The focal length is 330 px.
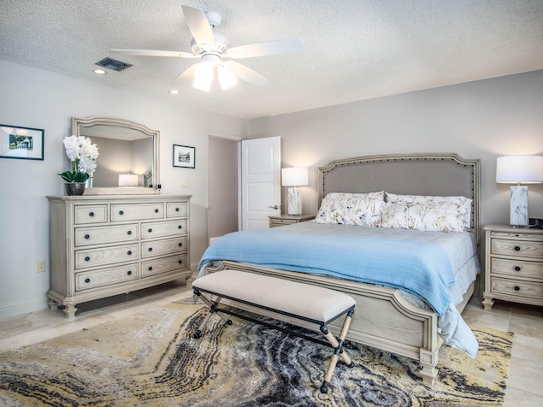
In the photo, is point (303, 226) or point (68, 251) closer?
point (68, 251)

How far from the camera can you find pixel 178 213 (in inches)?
159

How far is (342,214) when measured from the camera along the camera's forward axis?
3991 mm

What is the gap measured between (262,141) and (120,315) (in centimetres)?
327

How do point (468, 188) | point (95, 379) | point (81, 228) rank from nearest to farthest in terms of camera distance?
point (95, 379)
point (81, 228)
point (468, 188)

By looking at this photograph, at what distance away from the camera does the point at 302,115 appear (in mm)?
5062

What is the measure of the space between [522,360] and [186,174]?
13.4 feet

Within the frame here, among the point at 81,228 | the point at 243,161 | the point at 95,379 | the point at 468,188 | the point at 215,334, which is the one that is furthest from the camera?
the point at 243,161

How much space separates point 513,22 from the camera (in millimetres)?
2373

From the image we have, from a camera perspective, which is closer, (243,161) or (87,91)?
(87,91)

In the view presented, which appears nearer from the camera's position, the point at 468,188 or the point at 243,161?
the point at 468,188

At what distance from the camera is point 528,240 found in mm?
3038

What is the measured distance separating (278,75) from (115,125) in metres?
1.98

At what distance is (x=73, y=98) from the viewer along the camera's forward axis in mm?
3524

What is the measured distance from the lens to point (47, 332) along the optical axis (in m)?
2.76

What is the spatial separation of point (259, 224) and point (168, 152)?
182 cm

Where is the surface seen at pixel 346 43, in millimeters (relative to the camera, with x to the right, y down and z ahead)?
(619, -1318, 2704)

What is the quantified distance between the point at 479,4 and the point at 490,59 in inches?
44.0

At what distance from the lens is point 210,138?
22.7 ft

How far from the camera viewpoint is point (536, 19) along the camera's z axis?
2.33 metres

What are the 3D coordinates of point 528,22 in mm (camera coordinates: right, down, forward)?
(1855, -1308, 2376)

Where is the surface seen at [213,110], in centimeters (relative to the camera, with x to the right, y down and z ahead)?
(-88, -141, 499)

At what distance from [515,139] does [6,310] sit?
5.35m
